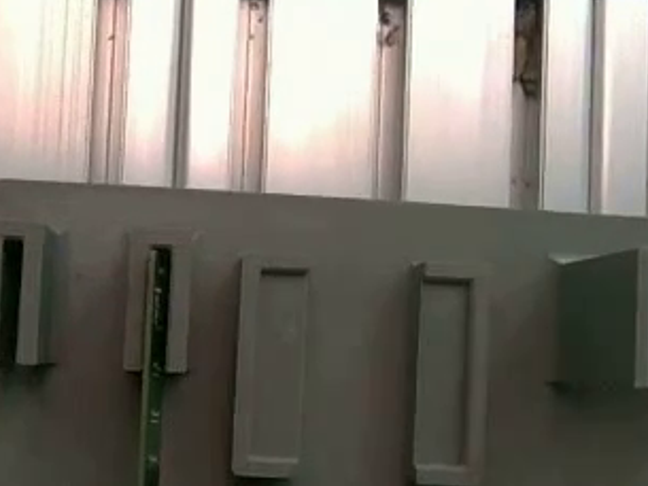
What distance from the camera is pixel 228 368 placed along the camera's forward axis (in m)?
0.221

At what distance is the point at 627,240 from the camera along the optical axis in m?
0.252

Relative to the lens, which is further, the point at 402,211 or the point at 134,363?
the point at 402,211

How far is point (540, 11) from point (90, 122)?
13.4cm

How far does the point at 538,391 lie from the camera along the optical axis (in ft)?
0.782

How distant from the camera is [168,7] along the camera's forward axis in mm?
242

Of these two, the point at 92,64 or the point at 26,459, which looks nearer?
the point at 26,459

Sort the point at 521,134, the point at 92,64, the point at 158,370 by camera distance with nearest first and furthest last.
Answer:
the point at 158,370
the point at 92,64
the point at 521,134

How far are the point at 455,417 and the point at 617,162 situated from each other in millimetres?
91

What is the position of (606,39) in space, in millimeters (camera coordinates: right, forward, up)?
(80, 264, 58)

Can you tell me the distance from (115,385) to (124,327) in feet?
0.051

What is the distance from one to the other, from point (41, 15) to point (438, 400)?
0.498 feet

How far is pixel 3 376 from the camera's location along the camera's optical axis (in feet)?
0.694

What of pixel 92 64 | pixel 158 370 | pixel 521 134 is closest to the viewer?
pixel 158 370

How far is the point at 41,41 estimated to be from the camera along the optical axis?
233 mm

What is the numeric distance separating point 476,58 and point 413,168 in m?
0.037

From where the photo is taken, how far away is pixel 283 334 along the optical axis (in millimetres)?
219

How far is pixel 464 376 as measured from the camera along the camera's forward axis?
0.226 m

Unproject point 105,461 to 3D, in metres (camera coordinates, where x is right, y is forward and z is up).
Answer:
(-0.058, 0.213, -0.058)

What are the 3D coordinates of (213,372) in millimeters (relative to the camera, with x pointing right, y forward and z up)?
(-29, 221, -34)

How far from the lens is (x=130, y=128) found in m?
0.235

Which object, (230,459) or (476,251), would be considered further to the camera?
(476,251)

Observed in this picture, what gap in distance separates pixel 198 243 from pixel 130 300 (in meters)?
0.024
